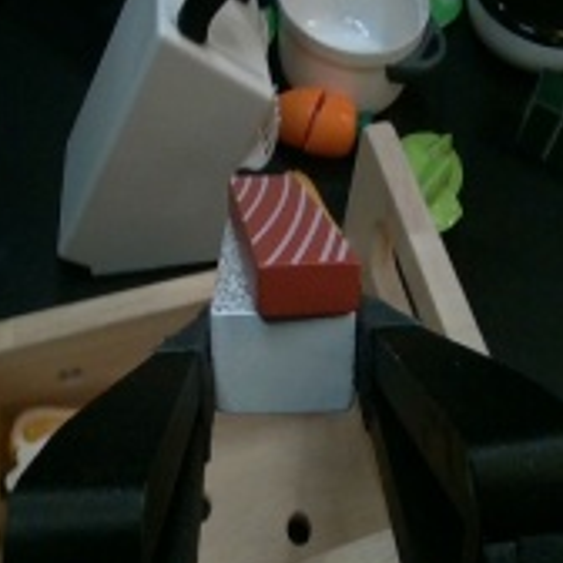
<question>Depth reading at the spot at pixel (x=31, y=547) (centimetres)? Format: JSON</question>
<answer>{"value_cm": 7.0}</answer>
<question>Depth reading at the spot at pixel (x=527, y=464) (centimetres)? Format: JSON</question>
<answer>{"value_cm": 7.5}</answer>
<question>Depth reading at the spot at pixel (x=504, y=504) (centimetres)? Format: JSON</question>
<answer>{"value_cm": 7.4}</answer>
